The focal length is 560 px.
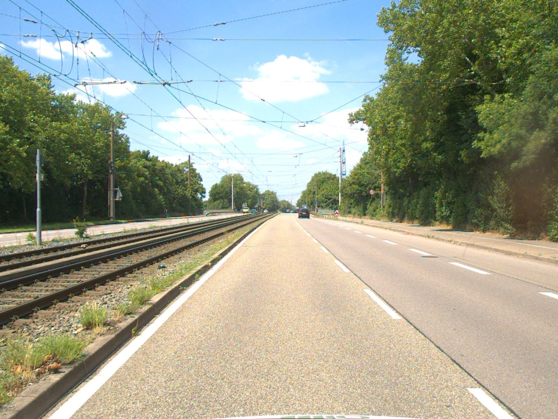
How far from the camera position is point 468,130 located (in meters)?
33.4

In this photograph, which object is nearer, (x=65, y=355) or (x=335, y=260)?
(x=65, y=355)

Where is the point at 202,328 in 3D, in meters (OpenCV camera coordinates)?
(-0.97, 1.44, 7.20)

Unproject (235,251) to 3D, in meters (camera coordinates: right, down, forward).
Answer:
(-1.51, 1.41, 19.82)

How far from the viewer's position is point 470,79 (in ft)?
117

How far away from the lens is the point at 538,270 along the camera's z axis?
48.2ft

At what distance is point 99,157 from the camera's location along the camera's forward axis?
72.5m

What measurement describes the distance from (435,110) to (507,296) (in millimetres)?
27743

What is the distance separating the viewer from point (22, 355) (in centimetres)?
503

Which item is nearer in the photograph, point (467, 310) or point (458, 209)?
point (467, 310)

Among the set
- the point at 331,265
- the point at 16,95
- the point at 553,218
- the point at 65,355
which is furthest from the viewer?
the point at 16,95

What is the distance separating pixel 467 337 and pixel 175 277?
6071mm

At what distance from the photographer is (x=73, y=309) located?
8.59m

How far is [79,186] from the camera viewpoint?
75.7m

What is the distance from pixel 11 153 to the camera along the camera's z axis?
4787cm

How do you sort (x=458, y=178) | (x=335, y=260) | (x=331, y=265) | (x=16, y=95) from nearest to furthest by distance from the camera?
(x=331, y=265) < (x=335, y=260) < (x=458, y=178) < (x=16, y=95)

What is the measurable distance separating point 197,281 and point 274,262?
4417mm

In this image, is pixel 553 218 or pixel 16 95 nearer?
pixel 553 218

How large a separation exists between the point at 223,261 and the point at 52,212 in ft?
180

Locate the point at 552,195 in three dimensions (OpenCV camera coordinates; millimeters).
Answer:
(12143, -593, 24625)

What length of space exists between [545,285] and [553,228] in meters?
13.8

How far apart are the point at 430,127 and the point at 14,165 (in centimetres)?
3364

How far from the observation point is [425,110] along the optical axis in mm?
36002
